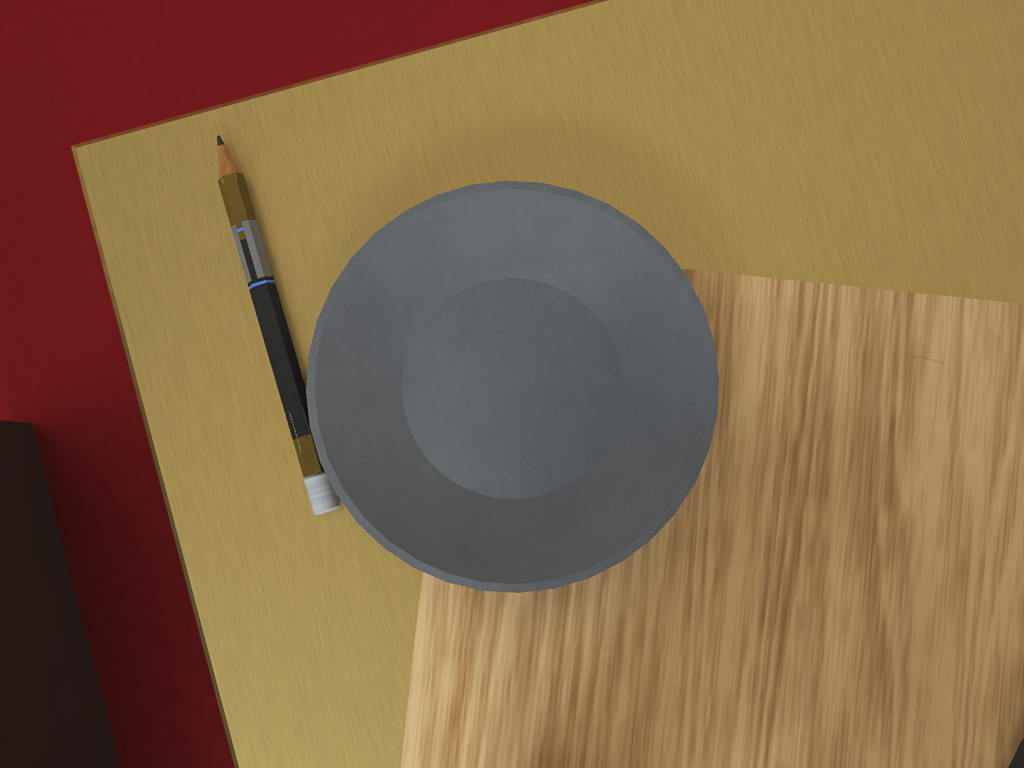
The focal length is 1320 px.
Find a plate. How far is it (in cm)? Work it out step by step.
Position in the image: (512, 386)
Endpoints: (328, 478), (696, 294)
Size in pixels = sqrt((696 - 328)^2 + (478 - 294)^2) = 411 px
True size: about 14.4 cm
Distance from the camera = focal length * true size / size in pixels = 1320 * 14.4 / 411 = 46.2 cm
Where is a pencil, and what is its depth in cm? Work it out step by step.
Position in the image: (273, 328)
Endpoints: (218, 135), (327, 511)
Size in pixels = sqrt((327 - 218)^2 + (511 - 135)^2) = 391 px
True size: about 14.4 cm
Distance from the camera = focal length * true size / size in pixels = 1320 * 14.4 / 391 = 48.6 cm
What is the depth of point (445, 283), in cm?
48.1
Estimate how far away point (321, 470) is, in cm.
47.5
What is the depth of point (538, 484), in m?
0.479
